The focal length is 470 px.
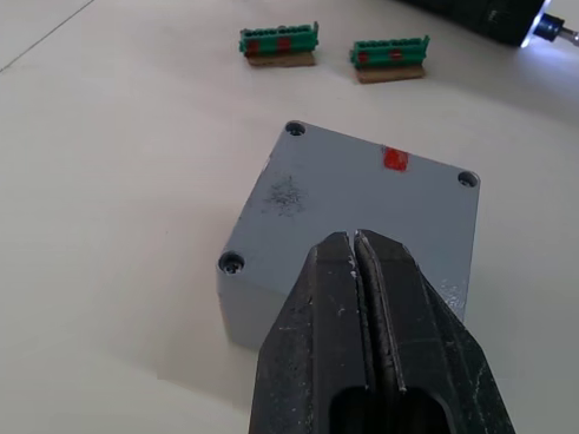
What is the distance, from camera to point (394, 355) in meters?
0.060

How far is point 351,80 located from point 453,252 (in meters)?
0.156

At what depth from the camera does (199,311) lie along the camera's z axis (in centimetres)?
18.3

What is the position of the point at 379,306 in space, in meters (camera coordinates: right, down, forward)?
(0.013, 0.013, 0.068)

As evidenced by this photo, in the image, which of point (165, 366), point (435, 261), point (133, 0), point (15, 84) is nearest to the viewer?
point (435, 261)

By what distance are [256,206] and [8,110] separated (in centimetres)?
16.7

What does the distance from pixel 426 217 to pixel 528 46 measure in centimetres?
21.9

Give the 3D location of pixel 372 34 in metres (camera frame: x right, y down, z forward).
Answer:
(0.053, -0.118, 0.296)

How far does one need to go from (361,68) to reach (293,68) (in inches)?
1.59

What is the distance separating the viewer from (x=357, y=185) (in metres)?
0.157

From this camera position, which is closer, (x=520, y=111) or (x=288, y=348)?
(x=288, y=348)

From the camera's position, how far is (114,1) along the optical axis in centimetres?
29.7

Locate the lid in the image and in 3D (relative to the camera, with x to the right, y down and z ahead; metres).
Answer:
(361,192), at (0.024, -0.008, 0.156)

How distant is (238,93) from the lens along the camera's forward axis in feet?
0.846

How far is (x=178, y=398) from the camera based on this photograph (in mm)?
165

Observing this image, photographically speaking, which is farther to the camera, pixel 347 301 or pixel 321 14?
pixel 321 14

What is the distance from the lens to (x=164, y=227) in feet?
0.665

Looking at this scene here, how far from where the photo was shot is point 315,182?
0.157 m
